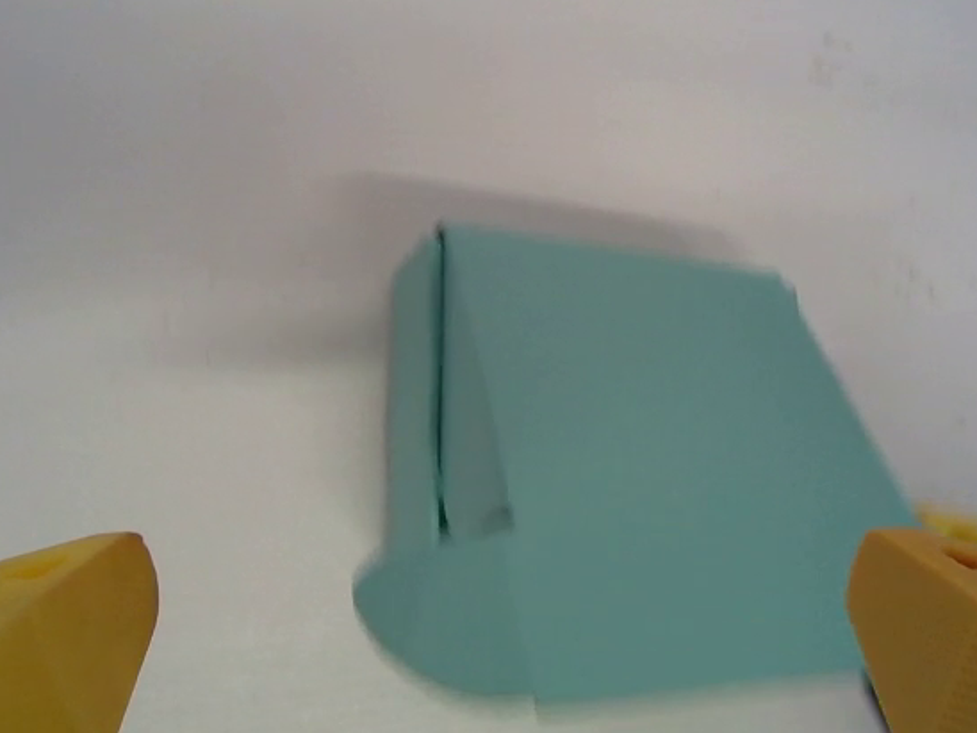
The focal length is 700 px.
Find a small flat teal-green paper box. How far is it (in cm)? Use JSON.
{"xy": [637, 469], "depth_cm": 18.9}
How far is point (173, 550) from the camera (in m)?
0.208
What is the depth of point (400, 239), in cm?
26.0
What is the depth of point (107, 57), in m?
0.236
